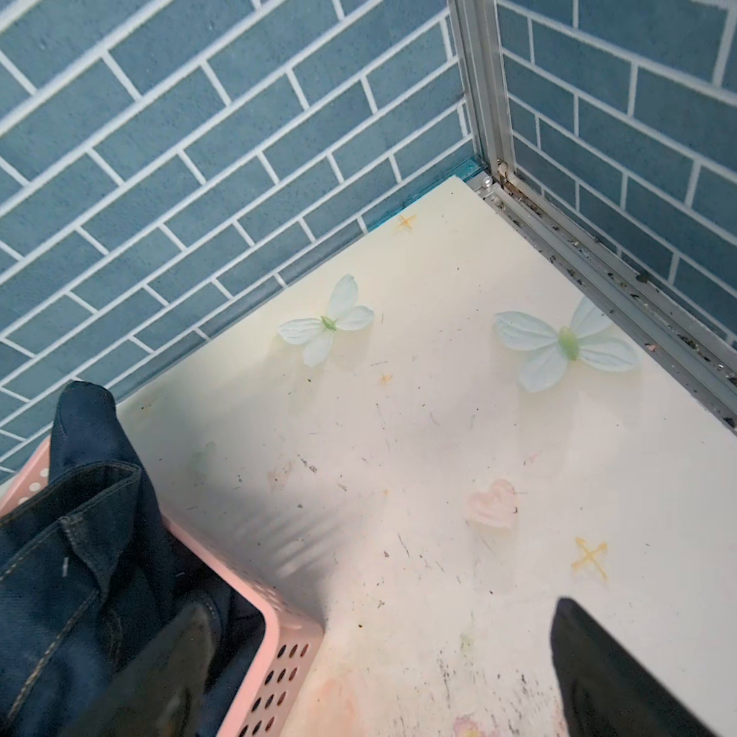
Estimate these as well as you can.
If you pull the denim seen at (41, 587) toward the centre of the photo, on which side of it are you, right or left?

right

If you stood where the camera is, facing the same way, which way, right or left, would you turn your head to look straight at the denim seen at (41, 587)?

left

